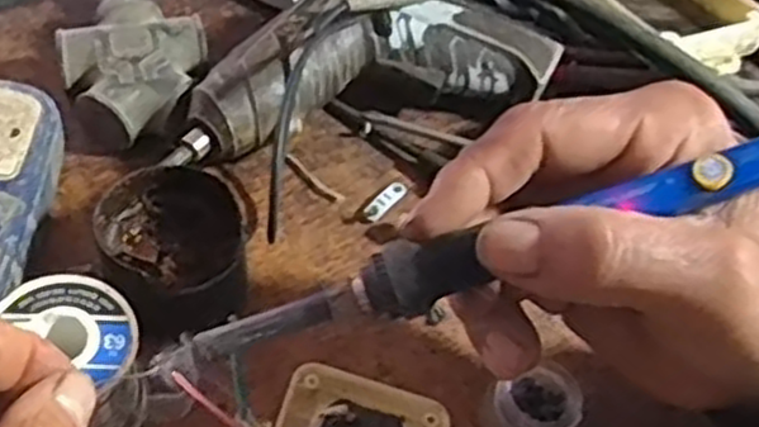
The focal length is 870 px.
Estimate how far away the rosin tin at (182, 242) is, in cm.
35.6
